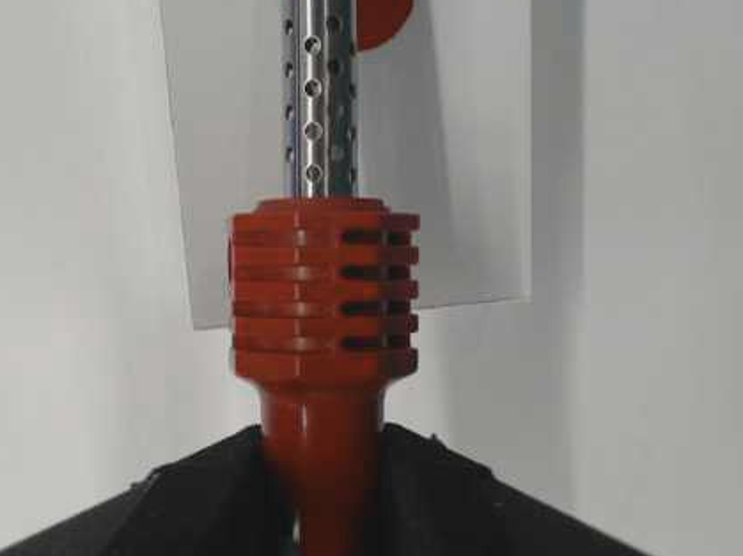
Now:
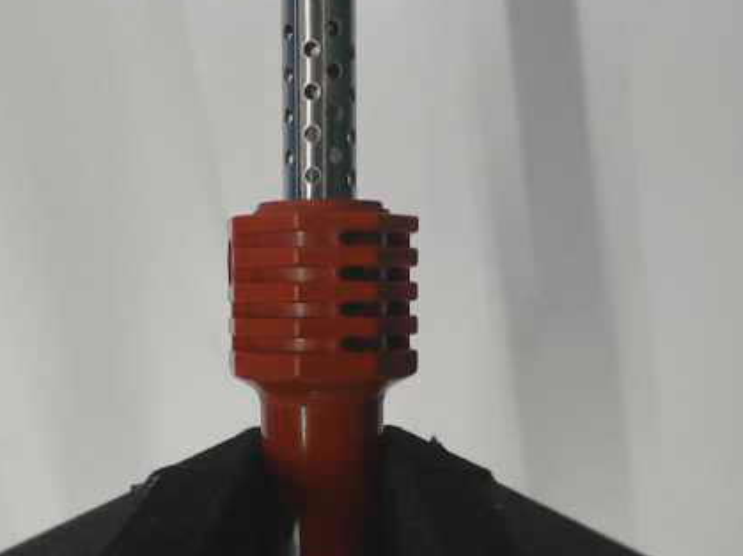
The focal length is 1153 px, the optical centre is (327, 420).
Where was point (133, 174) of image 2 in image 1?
hidden
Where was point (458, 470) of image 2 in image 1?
on the gripper
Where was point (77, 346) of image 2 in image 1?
out of view
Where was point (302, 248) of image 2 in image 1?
moved
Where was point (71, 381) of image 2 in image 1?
out of view
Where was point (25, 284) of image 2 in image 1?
out of view
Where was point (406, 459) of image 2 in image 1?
on the gripper
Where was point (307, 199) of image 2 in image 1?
on the gripper
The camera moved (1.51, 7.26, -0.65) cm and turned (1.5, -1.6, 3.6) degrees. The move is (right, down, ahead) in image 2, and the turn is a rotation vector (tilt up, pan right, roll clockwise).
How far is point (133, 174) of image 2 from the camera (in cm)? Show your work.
In image 1: hidden, so can't triangulate
Estimated depth ≈ 21.1 cm
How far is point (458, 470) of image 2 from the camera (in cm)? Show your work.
In image 1: it moves with the camera, so can't triangulate
Estimated depth ≈ 12.5 cm
